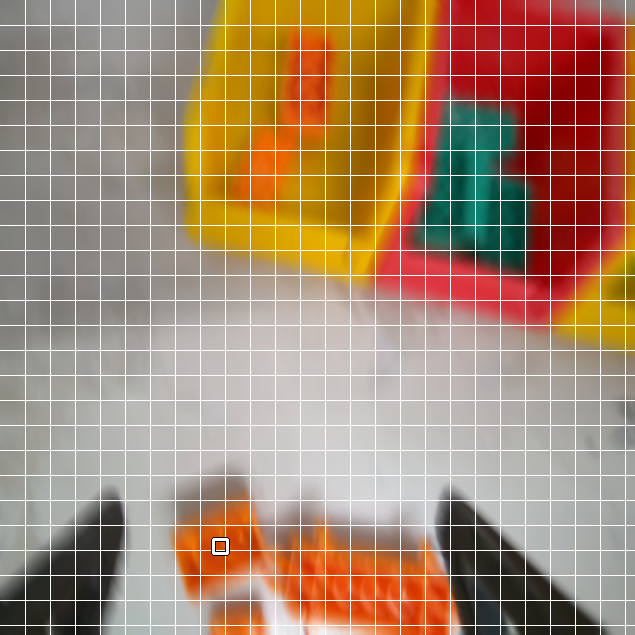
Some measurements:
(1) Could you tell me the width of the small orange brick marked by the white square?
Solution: ~4.8 cm.
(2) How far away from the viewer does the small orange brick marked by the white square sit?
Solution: ~20.4 cm.
